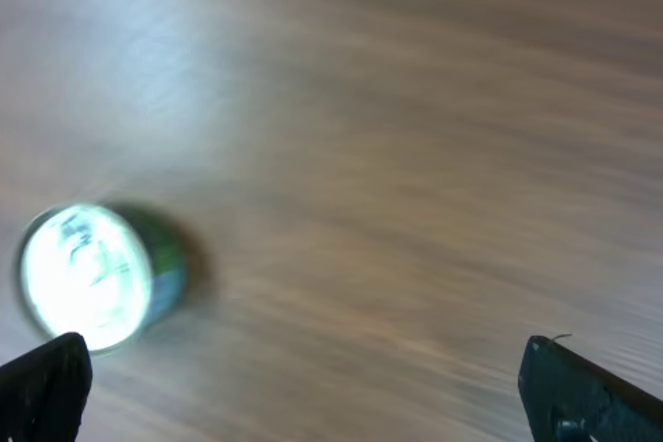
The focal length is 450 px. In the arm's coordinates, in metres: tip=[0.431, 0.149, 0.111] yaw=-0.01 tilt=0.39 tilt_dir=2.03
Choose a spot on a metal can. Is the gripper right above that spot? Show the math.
Metal can: at (98, 260)
Where the gripper would land: (352, 246)
Error right in the image ≈ -0.117 m
Error up in the image ≈ -0.007 m
Image right, in the arm's axes = (cos(yaw), sin(yaw)) = (cos(-0.01), sin(-0.01)) = (1.000, -0.010)
Image up, in the arm's axes = (-sin(yaw), cos(yaw)) = (0.010, 1.000)
Move = error right · image right + error up · image up = -0.117 · (1.000, -0.010) + (-0.007) · (0.010, 1.000) = (-0.117, -0.006) m
Target = tip + move = (0.431, 0.149) + (-0.117, -0.006) = (0.314, 0.143) m
Length of the move = √((-0.117)² + (-0.006)²) = 0.117 m
Lined up (within 0.02 m)? 0.117 ≥ 0.02, so no
